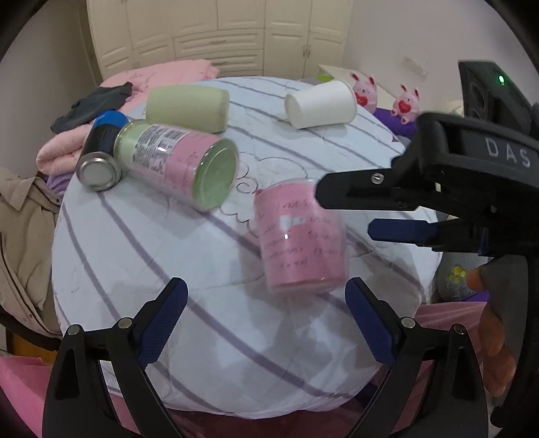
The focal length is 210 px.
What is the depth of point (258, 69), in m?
1.559
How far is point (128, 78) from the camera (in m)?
0.863
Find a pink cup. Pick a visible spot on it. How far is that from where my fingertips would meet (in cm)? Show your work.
Where the fingertips would meet: pixel (264, 275), depth ~ 13.1 cm
Pink cup: pixel (302, 238), depth ~ 12.3 cm
Ahead = object depth - fingertip depth = 12.3 - 13.1 = -0.8 cm
Right of the fingertips ~ 2.3 cm
Down from the fingertips ~ -2.5 cm
Straight-line distance = sqrt(ahead**2 + right**2 + down**2) = sqrt((-0.8)**2 + 2.3**2 + (-2.5)**2) = 3.5 cm
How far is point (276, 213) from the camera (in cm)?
13.2
